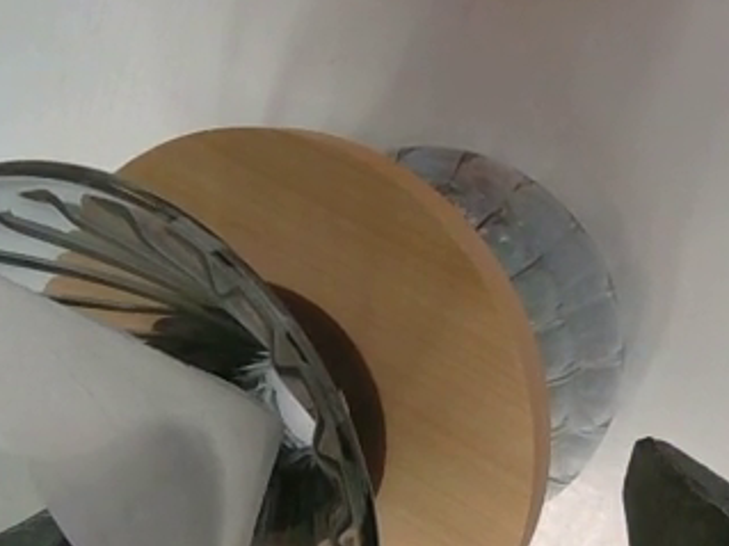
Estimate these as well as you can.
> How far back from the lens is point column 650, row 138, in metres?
0.264 m
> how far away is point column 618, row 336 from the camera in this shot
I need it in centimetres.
26.9 cm
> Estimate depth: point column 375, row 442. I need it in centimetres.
19.2 cm
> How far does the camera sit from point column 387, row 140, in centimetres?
29.9 cm
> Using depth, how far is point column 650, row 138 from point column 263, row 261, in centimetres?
12.1 cm
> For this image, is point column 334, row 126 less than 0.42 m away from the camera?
yes
